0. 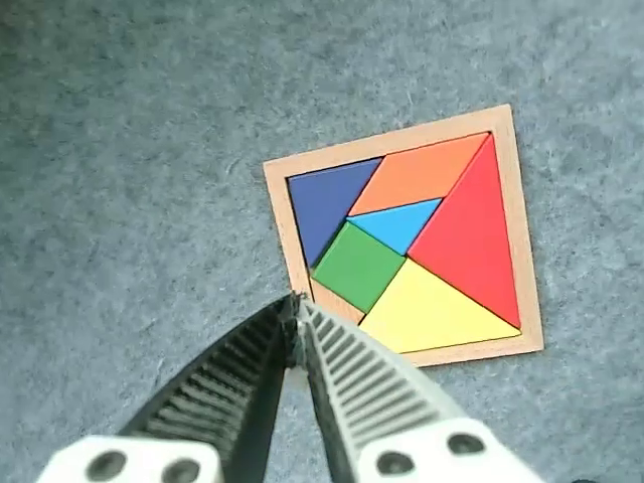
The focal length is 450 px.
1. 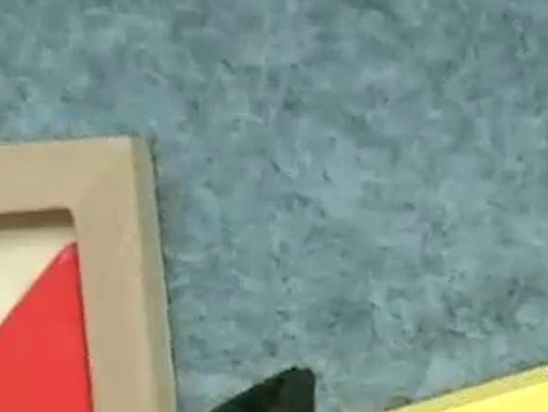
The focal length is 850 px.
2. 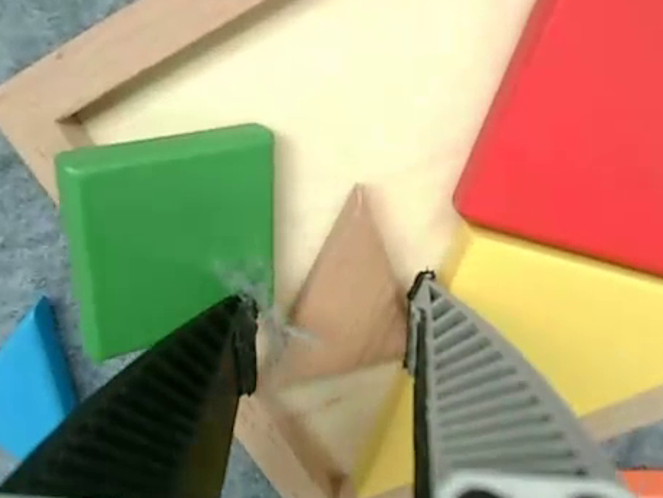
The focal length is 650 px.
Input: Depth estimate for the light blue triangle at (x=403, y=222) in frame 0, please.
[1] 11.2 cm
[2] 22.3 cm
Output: 2
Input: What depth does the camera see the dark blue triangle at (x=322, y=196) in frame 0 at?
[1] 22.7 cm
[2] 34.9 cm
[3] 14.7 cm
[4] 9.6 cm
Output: 1
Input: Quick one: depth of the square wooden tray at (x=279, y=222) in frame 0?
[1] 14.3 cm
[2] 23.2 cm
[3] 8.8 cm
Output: 2
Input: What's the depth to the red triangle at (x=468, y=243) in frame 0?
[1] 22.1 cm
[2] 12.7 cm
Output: 1
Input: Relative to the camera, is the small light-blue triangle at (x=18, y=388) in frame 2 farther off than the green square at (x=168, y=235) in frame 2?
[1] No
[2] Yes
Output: 2
